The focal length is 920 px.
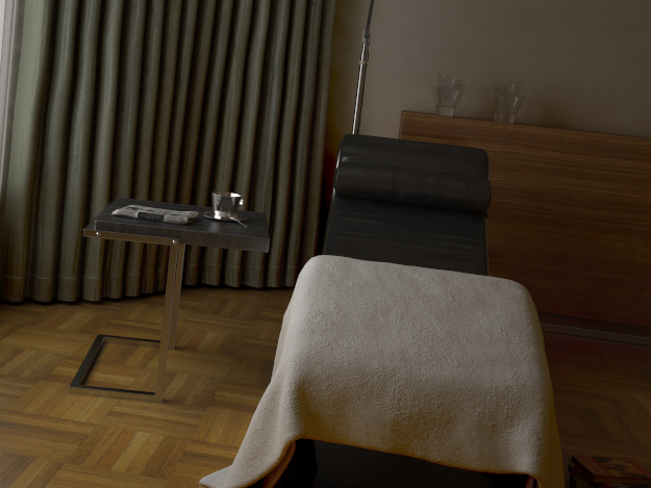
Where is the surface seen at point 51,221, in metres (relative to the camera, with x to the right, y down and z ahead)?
(-1.07, -0.09, 3.53)

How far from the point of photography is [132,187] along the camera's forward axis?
3.76 metres

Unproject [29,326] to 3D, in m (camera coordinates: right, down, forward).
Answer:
(-1.07, 0.30, 3.30)

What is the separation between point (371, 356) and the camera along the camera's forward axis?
85.7 inches

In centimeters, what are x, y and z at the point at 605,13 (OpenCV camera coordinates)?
(133, -110, 440)

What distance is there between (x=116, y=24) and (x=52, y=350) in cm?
129

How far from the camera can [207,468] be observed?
2350 mm

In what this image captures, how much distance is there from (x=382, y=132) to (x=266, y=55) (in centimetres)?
77

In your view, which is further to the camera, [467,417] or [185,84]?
[185,84]

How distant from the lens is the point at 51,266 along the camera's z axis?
355 cm

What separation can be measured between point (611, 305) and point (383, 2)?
5.75 feet

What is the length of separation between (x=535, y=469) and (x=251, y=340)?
63.3 inches

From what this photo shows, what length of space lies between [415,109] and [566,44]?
77 centimetres

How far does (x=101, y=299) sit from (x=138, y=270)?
0.19 metres

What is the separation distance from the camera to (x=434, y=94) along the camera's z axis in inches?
165

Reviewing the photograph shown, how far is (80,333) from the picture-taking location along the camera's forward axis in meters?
3.29

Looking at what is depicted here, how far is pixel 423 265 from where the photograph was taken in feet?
10.6

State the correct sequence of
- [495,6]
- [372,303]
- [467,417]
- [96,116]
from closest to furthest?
[467,417] < [372,303] < [96,116] < [495,6]

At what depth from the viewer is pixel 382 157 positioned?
355 centimetres

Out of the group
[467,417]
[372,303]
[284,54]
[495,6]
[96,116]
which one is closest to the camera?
[467,417]

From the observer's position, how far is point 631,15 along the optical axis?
440cm

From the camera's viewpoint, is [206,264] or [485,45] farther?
[485,45]

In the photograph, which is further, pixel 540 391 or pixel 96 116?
pixel 96 116
